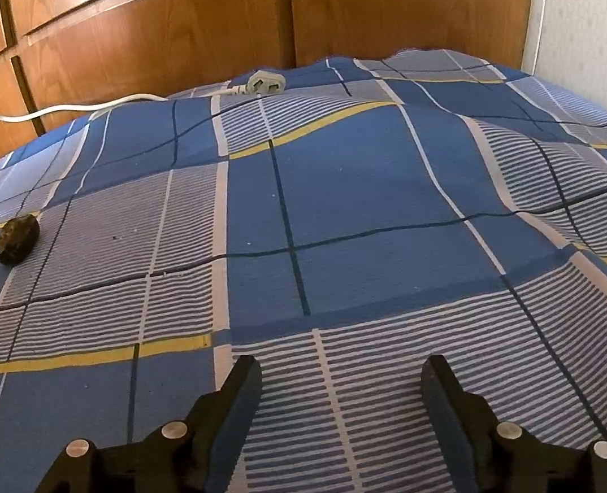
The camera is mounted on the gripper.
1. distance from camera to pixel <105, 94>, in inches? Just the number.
15.5
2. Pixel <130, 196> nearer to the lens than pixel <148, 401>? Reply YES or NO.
NO
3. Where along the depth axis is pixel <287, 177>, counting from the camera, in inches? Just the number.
8.8
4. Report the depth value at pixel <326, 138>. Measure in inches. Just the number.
9.2
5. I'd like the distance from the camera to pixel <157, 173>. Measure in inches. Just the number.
9.8
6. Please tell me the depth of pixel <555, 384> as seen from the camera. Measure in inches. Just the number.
4.0
